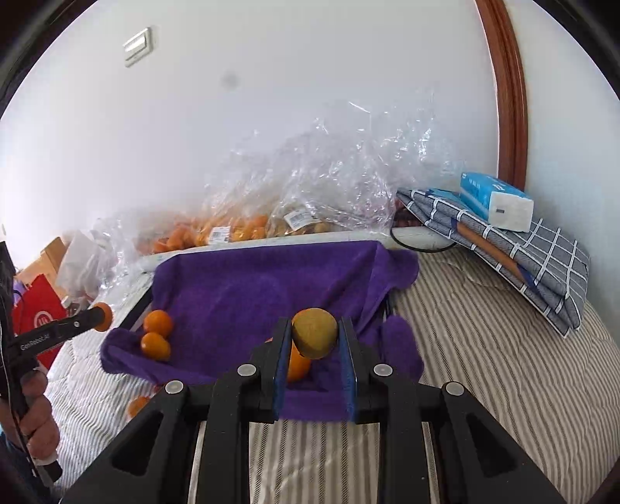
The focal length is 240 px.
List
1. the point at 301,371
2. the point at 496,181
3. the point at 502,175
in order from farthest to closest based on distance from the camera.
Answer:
1. the point at 502,175
2. the point at 496,181
3. the point at 301,371

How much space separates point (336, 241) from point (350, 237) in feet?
0.068

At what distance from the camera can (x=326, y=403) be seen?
14.2 cm

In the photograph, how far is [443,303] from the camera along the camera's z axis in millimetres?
238

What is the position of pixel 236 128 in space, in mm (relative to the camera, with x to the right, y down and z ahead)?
(-153, -265, 399)

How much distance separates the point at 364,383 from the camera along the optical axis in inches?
2.84

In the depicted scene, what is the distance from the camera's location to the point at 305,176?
0.393 meters

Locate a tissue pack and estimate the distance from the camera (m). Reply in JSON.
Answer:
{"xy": [495, 199], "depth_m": 0.260}

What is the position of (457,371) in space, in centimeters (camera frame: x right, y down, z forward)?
(12.6, 9.6, 16.7)

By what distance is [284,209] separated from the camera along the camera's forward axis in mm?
390

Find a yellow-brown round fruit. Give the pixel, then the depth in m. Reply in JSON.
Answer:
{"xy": [314, 337], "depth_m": 0.113}

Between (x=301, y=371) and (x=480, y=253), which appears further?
(x=480, y=253)

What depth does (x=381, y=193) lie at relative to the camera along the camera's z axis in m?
0.312

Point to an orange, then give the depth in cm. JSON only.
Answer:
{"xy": [297, 366], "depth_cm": 17.3}

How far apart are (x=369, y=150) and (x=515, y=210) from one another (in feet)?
0.784

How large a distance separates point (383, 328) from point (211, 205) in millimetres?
416

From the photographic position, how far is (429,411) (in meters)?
0.060

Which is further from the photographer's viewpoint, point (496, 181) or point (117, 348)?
point (496, 181)

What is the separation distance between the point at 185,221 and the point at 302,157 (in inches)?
12.05

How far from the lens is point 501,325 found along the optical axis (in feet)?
0.624
